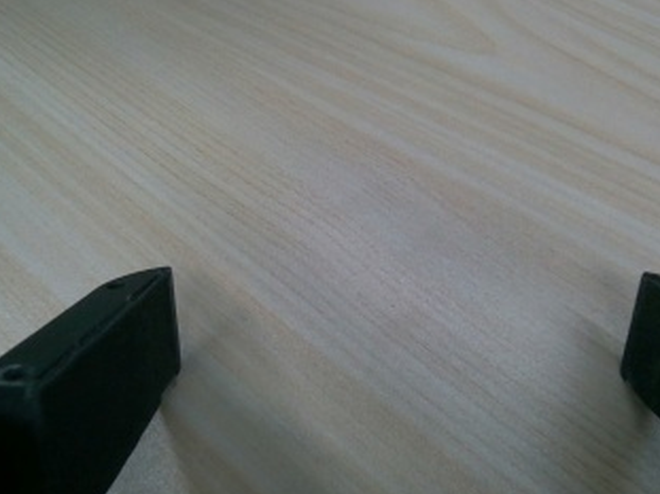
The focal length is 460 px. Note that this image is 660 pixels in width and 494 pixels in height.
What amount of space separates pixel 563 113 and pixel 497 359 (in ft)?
0.24

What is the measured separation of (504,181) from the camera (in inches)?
4.60

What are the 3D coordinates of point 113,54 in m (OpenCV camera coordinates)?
(-0.066, -0.059, 0.144)

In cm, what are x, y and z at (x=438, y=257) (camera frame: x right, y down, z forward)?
(2.6, 0.3, 10.8)

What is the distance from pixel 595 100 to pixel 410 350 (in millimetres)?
92

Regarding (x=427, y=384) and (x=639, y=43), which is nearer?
(x=427, y=384)

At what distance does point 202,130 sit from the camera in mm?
129

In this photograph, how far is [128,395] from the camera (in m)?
0.07

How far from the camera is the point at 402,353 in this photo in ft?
0.32

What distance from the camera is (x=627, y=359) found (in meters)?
0.09

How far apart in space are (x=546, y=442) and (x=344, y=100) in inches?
3.90

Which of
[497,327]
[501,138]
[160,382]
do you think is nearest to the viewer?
[160,382]

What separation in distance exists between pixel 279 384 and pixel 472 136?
8.2 cm

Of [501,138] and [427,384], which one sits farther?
[501,138]

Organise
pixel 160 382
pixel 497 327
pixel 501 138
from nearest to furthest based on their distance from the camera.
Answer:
pixel 160 382, pixel 497 327, pixel 501 138

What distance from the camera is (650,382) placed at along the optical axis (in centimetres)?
7.6

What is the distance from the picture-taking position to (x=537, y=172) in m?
0.12

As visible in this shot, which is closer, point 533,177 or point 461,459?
point 461,459

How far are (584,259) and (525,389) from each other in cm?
3.5

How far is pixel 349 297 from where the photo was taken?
105 millimetres

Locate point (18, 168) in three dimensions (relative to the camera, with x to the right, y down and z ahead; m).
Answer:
(-0.082, -0.021, 0.126)

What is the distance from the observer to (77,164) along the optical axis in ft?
0.41

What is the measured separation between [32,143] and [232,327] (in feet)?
0.26
